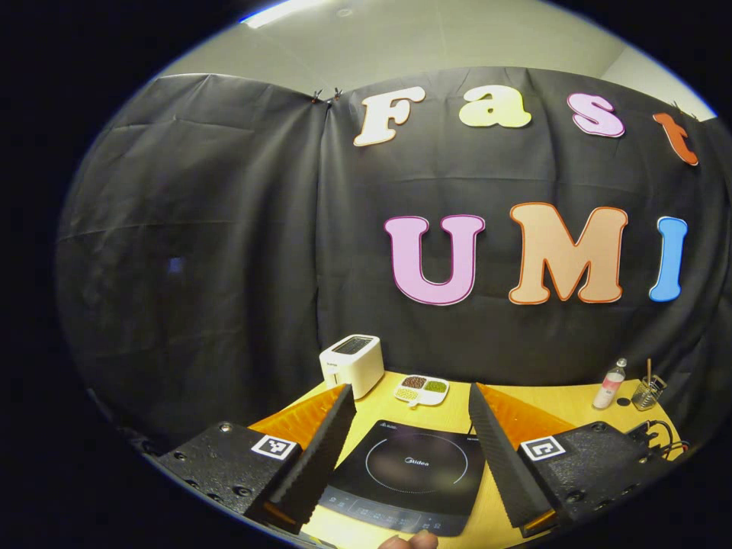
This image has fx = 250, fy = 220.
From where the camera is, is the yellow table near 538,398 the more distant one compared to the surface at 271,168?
nope
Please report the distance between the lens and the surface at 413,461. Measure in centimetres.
33.5 cm
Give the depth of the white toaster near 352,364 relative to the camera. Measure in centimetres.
59.6 cm
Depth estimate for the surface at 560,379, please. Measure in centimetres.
50.6 cm
